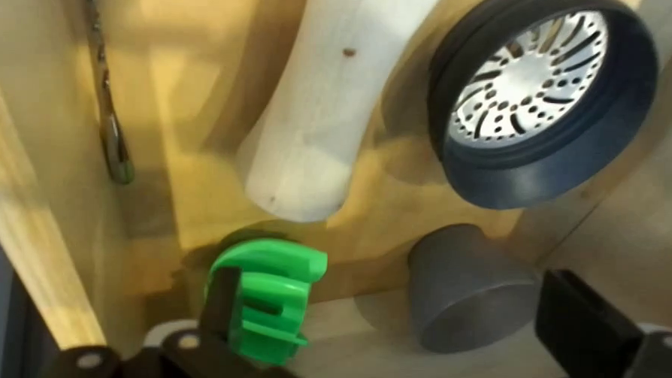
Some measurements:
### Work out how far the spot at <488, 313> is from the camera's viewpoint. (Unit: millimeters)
306mm

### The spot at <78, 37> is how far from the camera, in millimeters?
168mm

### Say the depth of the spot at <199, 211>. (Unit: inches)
9.5in

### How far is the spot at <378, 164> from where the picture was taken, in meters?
0.256m

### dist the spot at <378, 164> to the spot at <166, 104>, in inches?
4.0in

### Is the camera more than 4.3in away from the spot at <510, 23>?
yep

